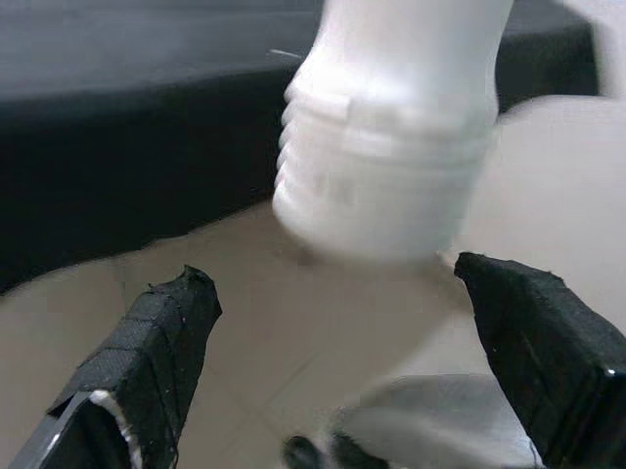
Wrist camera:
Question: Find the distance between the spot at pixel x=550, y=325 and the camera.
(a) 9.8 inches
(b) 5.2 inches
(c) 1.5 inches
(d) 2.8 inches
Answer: (d) 2.8 inches

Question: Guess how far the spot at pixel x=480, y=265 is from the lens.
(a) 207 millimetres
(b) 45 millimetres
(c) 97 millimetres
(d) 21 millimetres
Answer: (c) 97 millimetres

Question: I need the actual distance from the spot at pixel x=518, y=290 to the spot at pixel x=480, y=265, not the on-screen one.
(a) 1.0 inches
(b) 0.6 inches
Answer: (b) 0.6 inches

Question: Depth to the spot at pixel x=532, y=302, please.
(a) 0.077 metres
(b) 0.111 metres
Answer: (a) 0.077 metres

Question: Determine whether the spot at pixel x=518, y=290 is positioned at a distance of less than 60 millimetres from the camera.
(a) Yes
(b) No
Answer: (b) No

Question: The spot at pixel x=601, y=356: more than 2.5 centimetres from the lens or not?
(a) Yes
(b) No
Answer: (a) Yes

